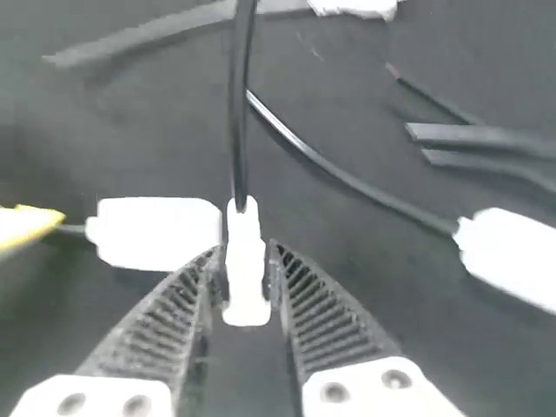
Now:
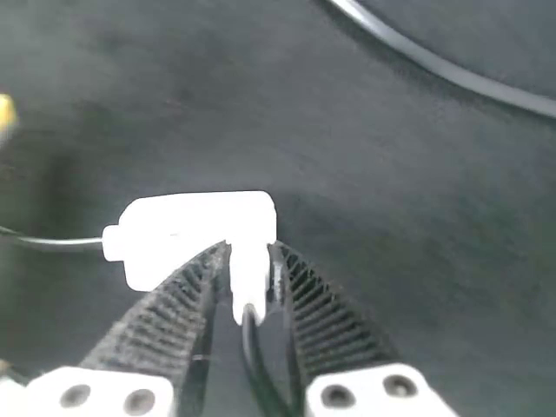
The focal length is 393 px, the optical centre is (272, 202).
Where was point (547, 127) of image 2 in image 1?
[406, 224]
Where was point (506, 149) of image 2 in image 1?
[381, 233]
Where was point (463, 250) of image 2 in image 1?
hidden
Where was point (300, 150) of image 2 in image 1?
hidden
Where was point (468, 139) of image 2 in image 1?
[358, 222]
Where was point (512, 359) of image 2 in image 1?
hidden
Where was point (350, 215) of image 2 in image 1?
hidden
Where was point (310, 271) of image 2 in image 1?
on the gripper
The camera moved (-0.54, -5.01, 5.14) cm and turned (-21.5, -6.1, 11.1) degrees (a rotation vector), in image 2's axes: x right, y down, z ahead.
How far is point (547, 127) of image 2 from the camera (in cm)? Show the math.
Same point in image 1: (406, 224)
Lens distortion: small
With the camera's turn undone = (406, 224) rotated by (21.5, 6.1, -11.1) degrees = (452, 36)
Parallax in x = 452 - 547 = -95 px
Pixels from centre = 452 - 272 = 180 px
Depth = (focal length * move right - pixels from centre * move ahead) / parallax = (393 * (-0.54) - 180 * 5.14) / (-95) = (-212.22 - 925.2) / (-95) = -1137.42 / (-95) = 12.0 cm
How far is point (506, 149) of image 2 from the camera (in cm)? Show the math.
Same point in image 1: (381, 233)
Lens distortion: small
With the camera's turn undone = (381, 233) rotated by (21.5, 6.1, -11.1) degrees = (424, 52)
Parallax in y = 52 - 149 = -97 px
Pixels from centre = 52 - 202 = -150 px
Depth = (focal length * move down - pixels from centre * move ahead) / parallax = (393 * (-5.01) - (-150) * 5.14) / (-97) = (-1968.93 - (-771)) / (-97) = -1197.93 / (-97) = 12.3 cm
